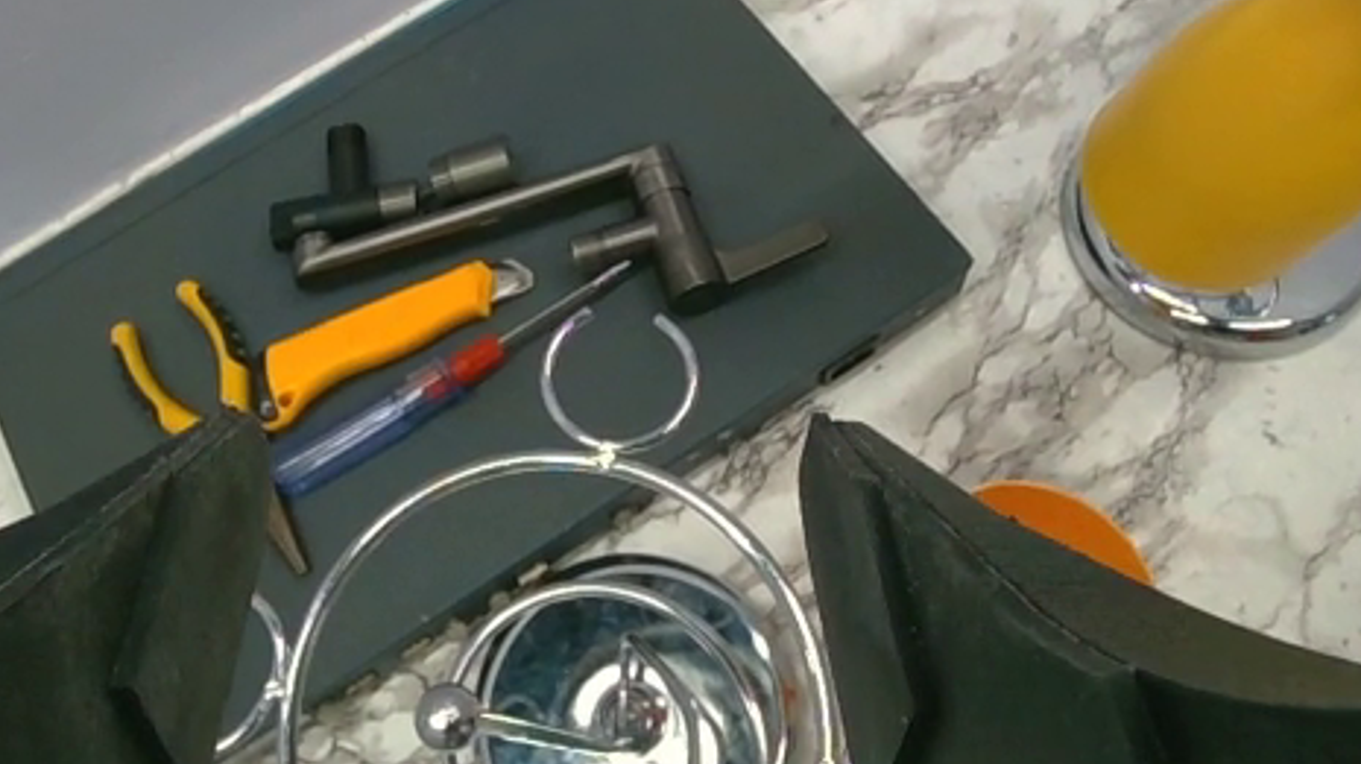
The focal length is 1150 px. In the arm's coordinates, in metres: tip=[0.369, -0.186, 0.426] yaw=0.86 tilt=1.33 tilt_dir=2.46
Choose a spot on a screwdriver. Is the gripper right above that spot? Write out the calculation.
Screwdriver: pixel (446, 382)
Spot straight below the gripper: (683, 727)
Offset right in the image ≈ -0.101 m
Offset up in the image ≈ 0.148 m
Image right, in the arm's axes = (cos(yaw), sin(yaw)) = (cos(0.86), sin(0.86)) = (0.652, 0.758)
Image up, in the arm's axes = (-sin(yaw), cos(yaw)) = (-0.758, 0.652)
Move = offset right * image right + offset up * image up = -0.101 * (0.652, 0.758) + 0.148 * (-0.758, 0.652) = (-0.178, 0.020) m
Goal = tip + move = (0.369, -0.186) + (-0.178, 0.020) = (0.191, -0.166) m
Distance to move = sqrt((-0.178)^2 + 0.020^2) = 0.179 m
Lined up (within 0.02 m)? 0.179 >= 0.02, so no
